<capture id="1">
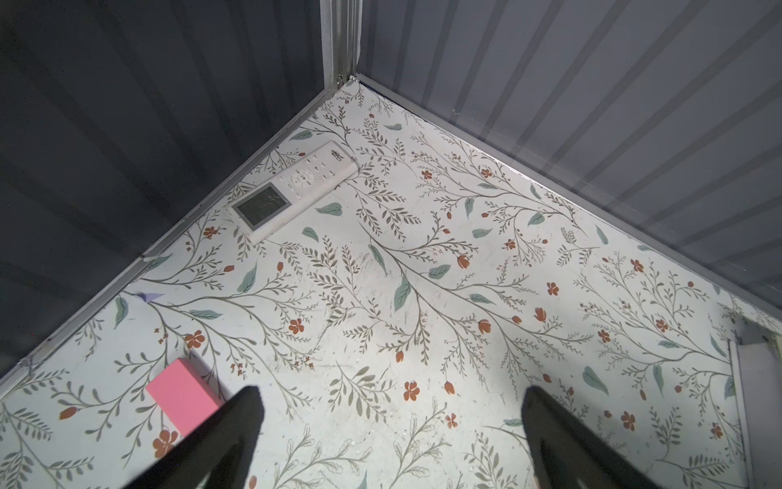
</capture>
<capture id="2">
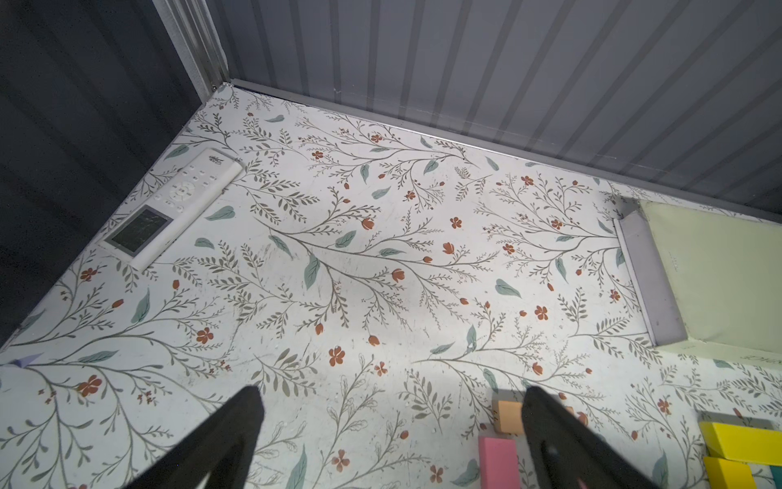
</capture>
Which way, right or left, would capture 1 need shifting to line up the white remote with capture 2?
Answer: left
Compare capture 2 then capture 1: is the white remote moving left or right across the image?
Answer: right
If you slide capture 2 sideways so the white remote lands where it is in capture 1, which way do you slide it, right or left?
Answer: right
